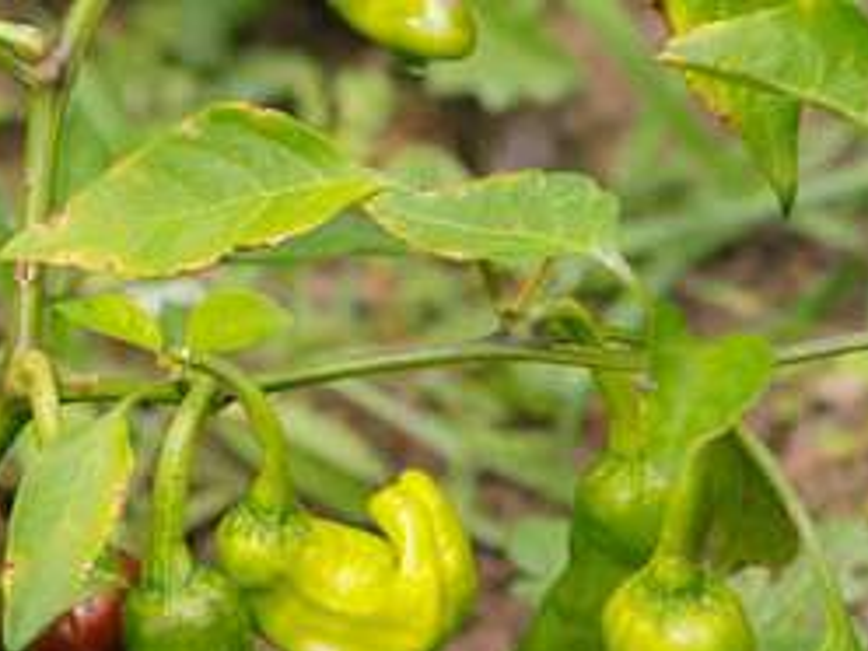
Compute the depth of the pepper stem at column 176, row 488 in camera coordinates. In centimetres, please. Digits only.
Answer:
78
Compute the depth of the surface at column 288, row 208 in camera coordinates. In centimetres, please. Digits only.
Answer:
76
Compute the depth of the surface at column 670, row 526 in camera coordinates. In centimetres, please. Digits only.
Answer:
78
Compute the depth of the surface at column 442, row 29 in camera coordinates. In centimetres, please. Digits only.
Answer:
80
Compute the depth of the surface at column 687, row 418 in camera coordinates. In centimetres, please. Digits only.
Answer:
73
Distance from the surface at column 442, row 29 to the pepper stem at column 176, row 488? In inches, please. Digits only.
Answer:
4
